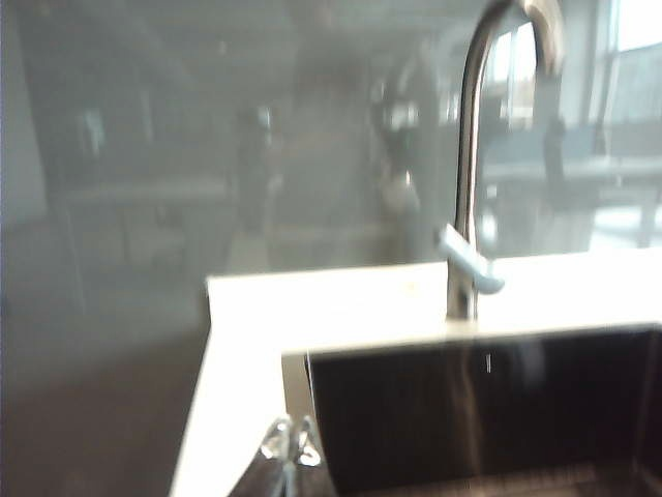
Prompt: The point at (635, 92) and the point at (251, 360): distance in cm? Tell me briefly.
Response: I'd say 65.5 cm.

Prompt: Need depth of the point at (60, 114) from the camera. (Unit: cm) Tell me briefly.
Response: It's roughly 55.1 cm from the lens.

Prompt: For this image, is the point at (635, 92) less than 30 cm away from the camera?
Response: no

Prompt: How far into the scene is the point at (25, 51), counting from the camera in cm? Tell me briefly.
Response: The point at (25, 51) sits about 53.2 cm away.

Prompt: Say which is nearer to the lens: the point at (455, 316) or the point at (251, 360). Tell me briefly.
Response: Closer: the point at (251, 360)

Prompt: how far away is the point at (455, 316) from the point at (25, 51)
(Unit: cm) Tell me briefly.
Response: roughly 60.1 cm

